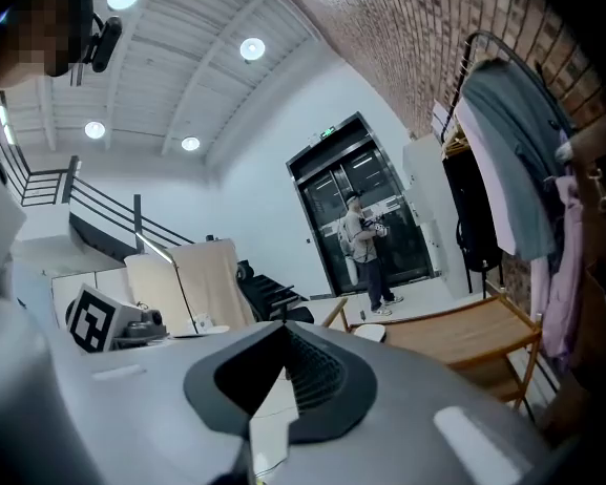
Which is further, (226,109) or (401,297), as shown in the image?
(226,109)

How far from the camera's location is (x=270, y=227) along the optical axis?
152.26 inches

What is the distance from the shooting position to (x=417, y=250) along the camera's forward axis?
8.160ft

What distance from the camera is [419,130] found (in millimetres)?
1660

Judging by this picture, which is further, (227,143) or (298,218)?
(227,143)

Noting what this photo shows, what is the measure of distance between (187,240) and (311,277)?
3021 millimetres

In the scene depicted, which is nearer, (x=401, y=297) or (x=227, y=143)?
(x=401, y=297)

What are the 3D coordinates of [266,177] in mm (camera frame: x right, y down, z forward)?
(-901, -1623, 3738)

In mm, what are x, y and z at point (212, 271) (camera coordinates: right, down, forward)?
(-1510, 492, 2400)

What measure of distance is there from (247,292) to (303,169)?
2.985 metres

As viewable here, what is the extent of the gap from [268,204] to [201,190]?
2597 millimetres

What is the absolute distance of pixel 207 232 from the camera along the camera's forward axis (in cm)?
421.7

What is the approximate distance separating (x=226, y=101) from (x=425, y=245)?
586.6 cm

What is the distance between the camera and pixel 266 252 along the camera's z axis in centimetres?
403.4

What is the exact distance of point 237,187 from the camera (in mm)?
4270

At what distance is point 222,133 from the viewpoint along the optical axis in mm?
4370

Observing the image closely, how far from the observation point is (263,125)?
3569 millimetres

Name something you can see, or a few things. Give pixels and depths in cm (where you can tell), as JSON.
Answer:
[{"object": "slipper", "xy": [372, 334], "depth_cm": 55.4}, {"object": "cart", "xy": [471, 340]}]
